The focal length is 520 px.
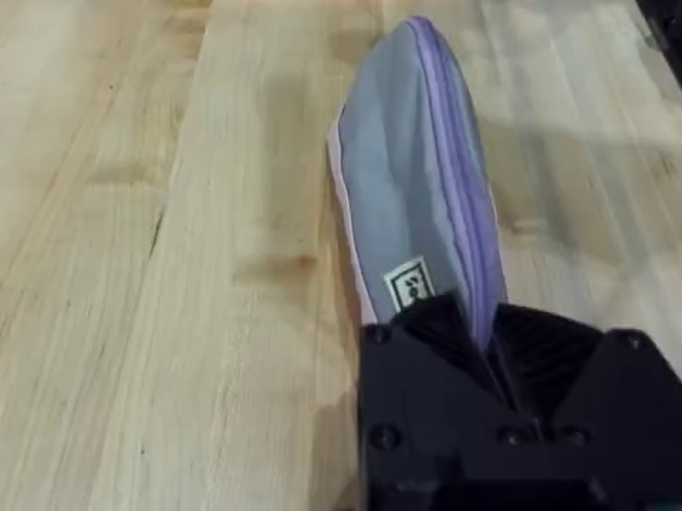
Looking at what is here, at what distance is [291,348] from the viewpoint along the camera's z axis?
264 mm

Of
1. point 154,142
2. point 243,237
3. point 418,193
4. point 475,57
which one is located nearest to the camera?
point 418,193

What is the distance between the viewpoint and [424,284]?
0.199 metres

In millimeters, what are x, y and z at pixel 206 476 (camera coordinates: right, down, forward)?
(-59, 98, 229)

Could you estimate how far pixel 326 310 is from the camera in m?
0.277

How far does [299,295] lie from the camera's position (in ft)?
0.917

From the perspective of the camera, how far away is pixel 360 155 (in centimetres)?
23.7

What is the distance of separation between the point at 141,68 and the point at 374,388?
0.310 meters

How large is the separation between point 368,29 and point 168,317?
273 mm

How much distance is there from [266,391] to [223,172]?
0.457ft

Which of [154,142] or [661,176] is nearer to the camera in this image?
[154,142]

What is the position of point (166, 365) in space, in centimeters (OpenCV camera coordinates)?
(-8.5, 5.4, 25.4)

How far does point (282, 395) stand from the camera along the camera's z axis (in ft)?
0.823

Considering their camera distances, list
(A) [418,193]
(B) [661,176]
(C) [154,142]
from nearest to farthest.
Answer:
(A) [418,193], (C) [154,142], (B) [661,176]

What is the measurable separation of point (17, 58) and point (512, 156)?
13.33 inches

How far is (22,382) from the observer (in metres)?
0.244

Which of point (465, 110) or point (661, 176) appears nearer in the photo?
point (465, 110)

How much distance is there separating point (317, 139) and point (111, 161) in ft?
0.415

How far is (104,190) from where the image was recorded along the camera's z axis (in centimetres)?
30.3

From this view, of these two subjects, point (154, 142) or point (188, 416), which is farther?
point (154, 142)

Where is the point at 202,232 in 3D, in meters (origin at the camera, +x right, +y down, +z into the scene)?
(-0.078, -0.013, 0.295)

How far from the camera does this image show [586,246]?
0.316m

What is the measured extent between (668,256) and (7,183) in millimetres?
396
